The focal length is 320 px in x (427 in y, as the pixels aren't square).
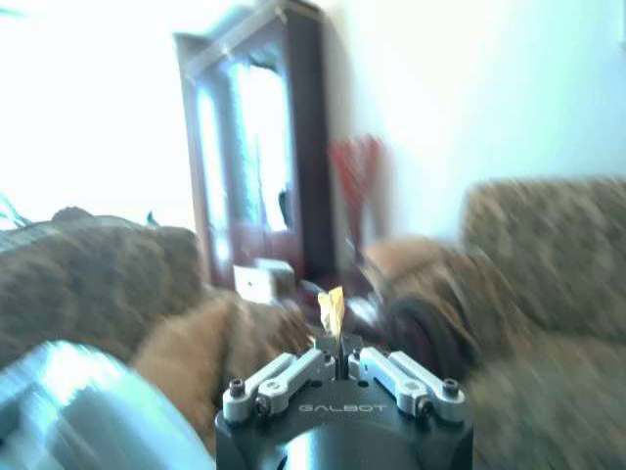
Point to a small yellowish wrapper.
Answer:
[332,309]

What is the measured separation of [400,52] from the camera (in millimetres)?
2199

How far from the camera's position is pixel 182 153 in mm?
3561

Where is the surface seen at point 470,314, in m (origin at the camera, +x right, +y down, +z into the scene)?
(0.616, 0.229, 1.268)

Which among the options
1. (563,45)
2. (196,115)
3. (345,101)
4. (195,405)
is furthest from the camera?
(196,115)

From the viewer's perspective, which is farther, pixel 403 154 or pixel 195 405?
pixel 403 154

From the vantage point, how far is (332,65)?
2613 mm

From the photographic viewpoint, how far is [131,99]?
10.443 feet

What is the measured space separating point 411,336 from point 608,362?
71.0cm

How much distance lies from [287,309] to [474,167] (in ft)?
4.57

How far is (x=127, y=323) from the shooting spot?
1352 mm

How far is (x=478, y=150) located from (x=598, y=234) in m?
0.73

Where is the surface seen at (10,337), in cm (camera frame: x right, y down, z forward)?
(-106.5, 25.7, 108.9)

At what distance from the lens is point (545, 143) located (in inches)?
66.84

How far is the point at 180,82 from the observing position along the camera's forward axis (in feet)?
11.31

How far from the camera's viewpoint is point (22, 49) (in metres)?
2.67

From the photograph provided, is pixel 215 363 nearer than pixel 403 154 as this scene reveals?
Yes

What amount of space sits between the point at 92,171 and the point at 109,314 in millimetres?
2266
